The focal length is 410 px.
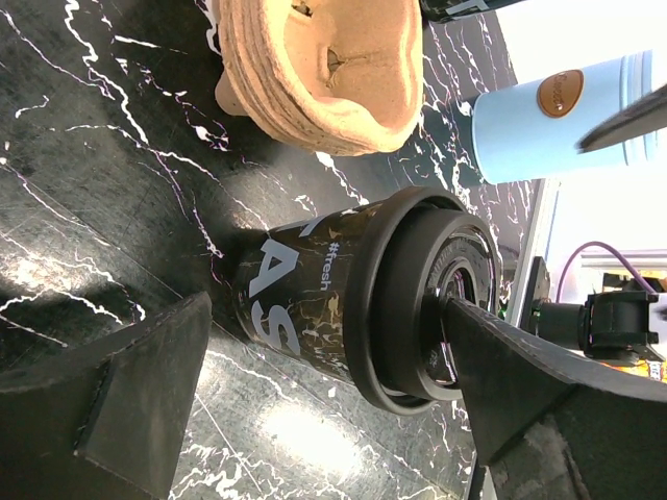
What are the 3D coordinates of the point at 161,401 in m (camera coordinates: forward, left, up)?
(0.104, 0.045, -0.038)

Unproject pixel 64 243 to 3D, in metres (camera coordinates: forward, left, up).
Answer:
(0.150, 0.101, 0.004)

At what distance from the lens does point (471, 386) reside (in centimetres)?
12.0

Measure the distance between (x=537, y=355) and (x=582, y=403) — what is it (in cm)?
2.1

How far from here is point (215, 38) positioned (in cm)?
20.0

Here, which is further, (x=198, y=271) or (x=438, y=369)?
(x=198, y=271)

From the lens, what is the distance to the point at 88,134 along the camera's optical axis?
0.514 ft

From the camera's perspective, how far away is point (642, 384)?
72 millimetres

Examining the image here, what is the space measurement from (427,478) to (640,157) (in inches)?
13.74

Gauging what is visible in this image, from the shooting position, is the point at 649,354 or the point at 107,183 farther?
the point at 649,354

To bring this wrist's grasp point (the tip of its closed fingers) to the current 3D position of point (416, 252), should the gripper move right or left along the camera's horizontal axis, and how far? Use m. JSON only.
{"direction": "right", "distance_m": 0.028}

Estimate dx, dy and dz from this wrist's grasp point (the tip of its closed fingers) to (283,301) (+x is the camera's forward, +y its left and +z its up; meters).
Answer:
(0.014, 0.019, 0.000)

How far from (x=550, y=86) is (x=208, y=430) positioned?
41.8 cm

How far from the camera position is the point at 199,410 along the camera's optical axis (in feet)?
0.627

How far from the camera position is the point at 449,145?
39.8cm

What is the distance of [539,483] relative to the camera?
8.2cm

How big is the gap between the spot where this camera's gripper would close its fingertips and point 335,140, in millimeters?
71

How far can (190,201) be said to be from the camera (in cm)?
18.9

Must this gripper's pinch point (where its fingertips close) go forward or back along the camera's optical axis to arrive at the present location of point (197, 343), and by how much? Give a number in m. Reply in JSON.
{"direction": "back", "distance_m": 0.019}

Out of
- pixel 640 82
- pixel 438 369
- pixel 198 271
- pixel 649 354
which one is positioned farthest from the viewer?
pixel 649 354

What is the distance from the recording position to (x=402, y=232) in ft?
0.461

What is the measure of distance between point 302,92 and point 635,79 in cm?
34.6

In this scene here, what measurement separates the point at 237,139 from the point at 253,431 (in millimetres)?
154

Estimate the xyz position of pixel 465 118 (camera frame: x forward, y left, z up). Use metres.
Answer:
(0.427, -0.138, 0.143)

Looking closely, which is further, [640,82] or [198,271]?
[640,82]

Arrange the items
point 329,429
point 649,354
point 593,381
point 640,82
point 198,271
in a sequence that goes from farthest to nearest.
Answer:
point 649,354
point 640,82
point 329,429
point 198,271
point 593,381

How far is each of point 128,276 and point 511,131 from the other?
38.8cm
